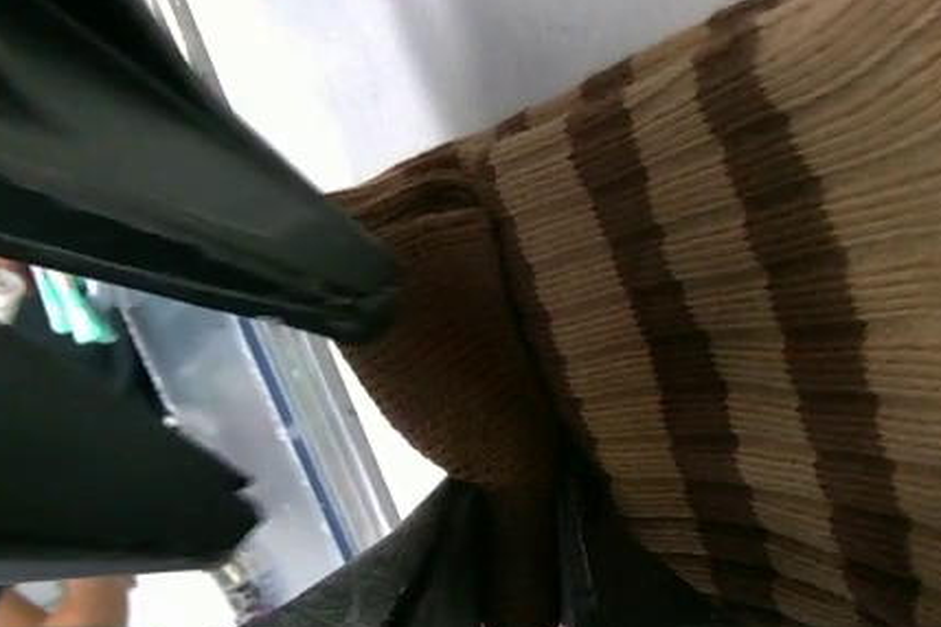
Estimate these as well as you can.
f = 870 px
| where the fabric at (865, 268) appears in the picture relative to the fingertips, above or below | Above. |
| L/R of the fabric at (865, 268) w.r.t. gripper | Right. |
